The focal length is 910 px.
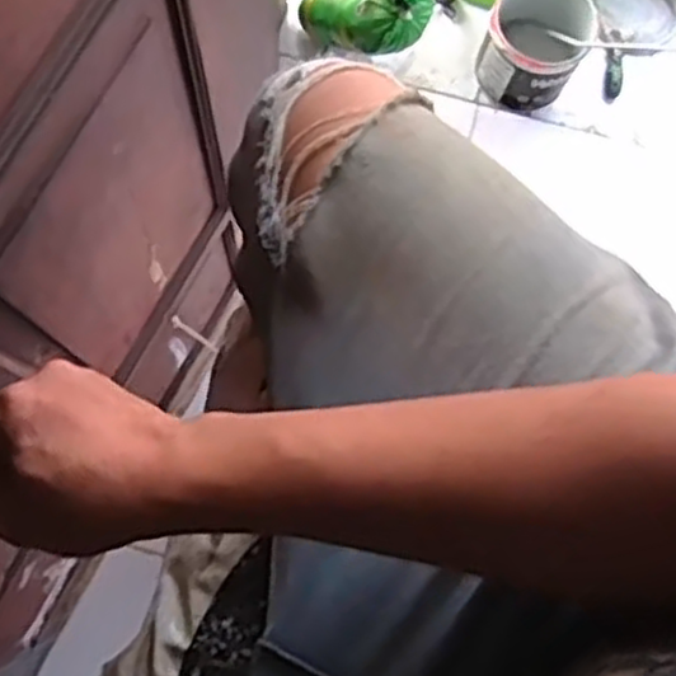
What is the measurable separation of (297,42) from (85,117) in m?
1.161

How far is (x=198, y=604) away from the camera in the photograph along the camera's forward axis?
50.8cm

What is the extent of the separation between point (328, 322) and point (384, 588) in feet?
0.423

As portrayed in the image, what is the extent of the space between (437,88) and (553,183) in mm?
278

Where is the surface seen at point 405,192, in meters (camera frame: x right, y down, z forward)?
(0.034, -0.074, 0.456)

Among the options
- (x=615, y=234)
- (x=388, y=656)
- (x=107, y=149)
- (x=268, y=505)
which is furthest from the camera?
(x=615, y=234)

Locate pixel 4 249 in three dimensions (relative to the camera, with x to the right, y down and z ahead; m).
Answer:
(-0.209, -0.056, 0.564)

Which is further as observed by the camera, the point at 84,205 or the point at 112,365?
the point at 112,365

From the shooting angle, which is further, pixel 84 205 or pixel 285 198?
pixel 84 205

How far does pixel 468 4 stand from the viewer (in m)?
1.670

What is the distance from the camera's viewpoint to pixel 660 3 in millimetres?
1693

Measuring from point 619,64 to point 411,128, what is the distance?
1.314 meters

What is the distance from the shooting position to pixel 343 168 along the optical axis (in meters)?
0.474

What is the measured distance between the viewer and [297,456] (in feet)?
1.118

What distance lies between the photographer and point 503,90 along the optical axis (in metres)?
1.611

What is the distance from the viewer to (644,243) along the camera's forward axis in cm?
173.7

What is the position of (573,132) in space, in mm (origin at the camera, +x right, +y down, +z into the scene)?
(421, -368, 1615)

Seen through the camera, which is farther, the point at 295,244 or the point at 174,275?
the point at 174,275

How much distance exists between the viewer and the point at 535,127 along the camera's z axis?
163.3cm

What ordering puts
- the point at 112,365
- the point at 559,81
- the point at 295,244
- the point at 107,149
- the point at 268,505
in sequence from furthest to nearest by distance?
1. the point at 559,81
2. the point at 112,365
3. the point at 107,149
4. the point at 295,244
5. the point at 268,505

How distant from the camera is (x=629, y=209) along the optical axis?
1.696 metres

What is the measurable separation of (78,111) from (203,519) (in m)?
0.310

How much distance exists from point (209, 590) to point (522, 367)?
0.705 feet
